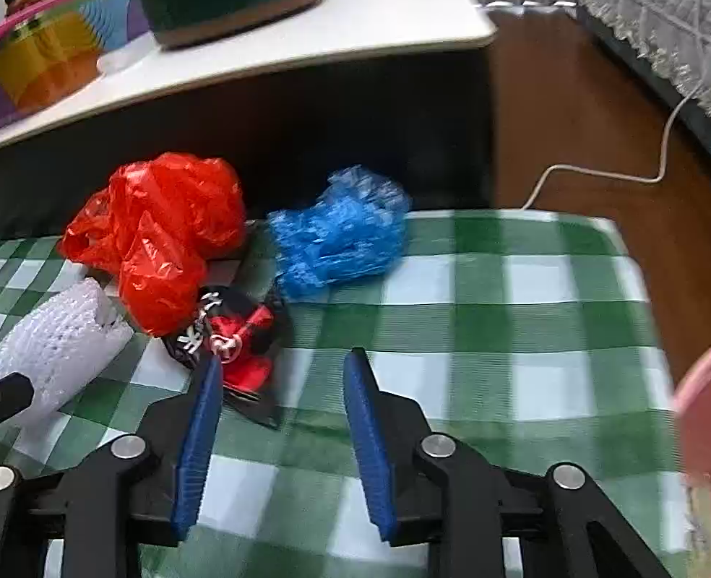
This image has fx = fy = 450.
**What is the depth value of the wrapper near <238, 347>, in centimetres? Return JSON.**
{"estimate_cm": 18.3}

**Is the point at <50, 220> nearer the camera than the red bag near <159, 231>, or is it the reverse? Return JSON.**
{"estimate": "red bag near <159, 231>"}

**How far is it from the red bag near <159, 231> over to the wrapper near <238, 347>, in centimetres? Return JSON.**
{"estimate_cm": 6.3}

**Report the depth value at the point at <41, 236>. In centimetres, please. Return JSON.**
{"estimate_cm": 32.0}

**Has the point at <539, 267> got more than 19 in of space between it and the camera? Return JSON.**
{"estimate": false}

